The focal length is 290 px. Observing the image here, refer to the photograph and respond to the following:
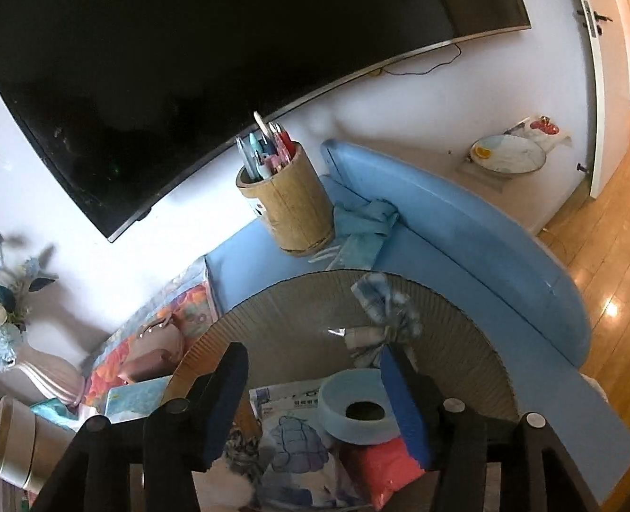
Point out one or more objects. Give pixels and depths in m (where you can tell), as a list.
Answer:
- blue-white cloth (385,303): 0.218 m
- round brown ribbed tray (290,303): 0.256 m
- teal cloth (363,227): 0.344 m
- red-orange pouch (385,468): 0.146 m
- blue mat (475,241): 0.233 m
- flower vase (44,364)

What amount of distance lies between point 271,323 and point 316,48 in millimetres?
348

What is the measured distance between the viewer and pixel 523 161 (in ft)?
1.88

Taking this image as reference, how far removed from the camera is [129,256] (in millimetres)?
450

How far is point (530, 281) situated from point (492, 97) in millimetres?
689

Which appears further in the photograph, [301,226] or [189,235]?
[189,235]

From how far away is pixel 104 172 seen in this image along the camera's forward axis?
0.937 ft

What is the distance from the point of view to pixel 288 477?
0.483ft

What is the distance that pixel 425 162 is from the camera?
623 millimetres

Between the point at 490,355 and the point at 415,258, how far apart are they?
6.87 inches

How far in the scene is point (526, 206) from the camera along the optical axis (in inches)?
20.68

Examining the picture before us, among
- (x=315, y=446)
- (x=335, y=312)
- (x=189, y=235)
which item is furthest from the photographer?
(x=189, y=235)

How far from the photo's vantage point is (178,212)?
0.46 meters

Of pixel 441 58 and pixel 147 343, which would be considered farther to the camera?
pixel 441 58

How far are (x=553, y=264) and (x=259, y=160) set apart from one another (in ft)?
1.05

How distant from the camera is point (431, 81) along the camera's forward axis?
0.52 m

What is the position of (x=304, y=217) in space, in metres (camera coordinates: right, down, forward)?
(-0.012, -0.047, 0.355)

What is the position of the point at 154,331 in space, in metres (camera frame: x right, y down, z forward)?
(-0.229, 0.105, 0.361)
